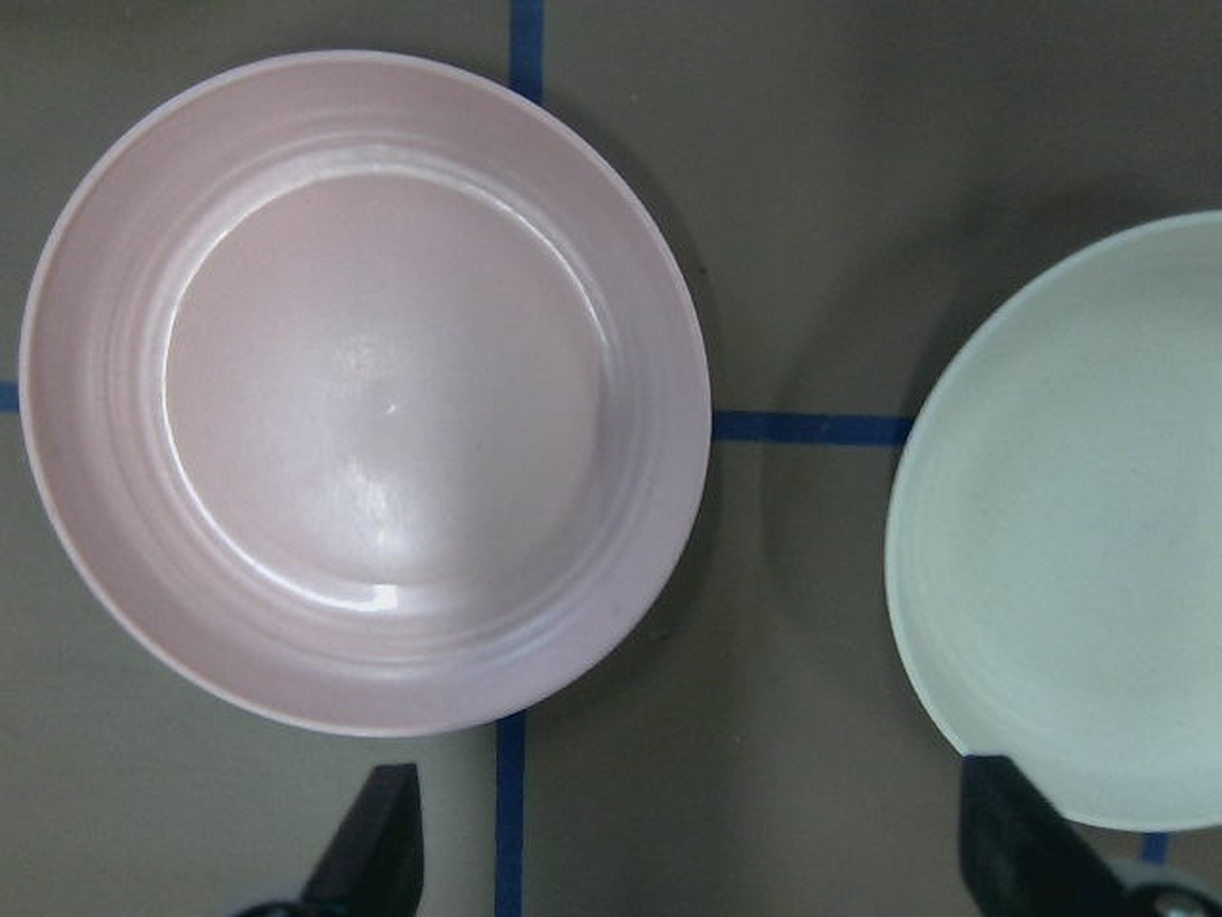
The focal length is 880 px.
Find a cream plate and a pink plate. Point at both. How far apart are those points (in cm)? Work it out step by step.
Cream plate: at (1089, 537), depth ≈ 29.7 cm
Pink plate: at (365, 383), depth ≈ 28.0 cm
Gap in the image plane ≈ 24.4 cm
Depth gap = 29.7 − 28.0 = 1.7 cm
Straight-line distance = √(gap in the image plane² + depth gap²) = √(24.4² + 1.7²) = 24.5 cm
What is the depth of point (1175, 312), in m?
0.278
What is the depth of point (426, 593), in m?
0.293
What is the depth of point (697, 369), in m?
0.267
